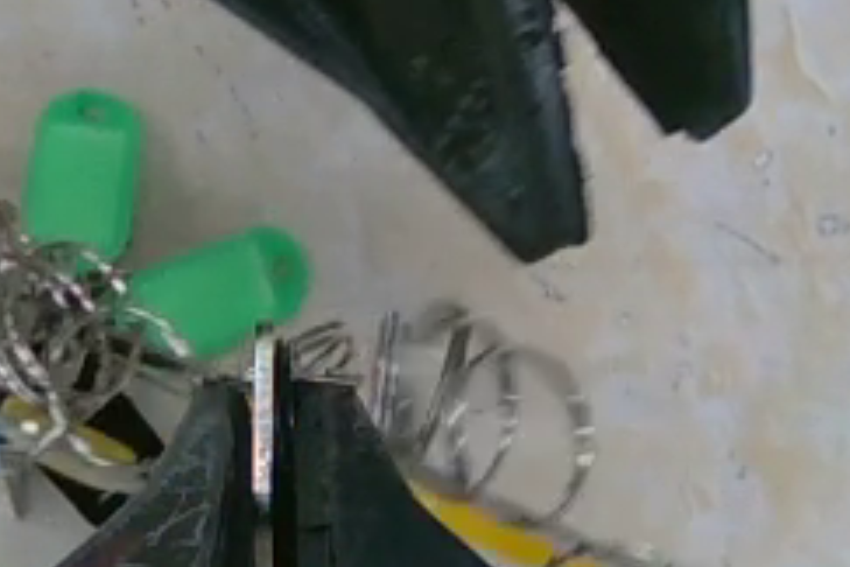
Q: To move the green-tagged key located at column 246, row 281 toward the middle of the image, do I slide it left or right?
A: right
Q: In photo terms, if a rope tied to the green-tagged key located at column 246, row 281 is pulled rightwards, does the green-tagged key located at column 246, row 281 move away from the centre or toward the centre?
A: toward the centre
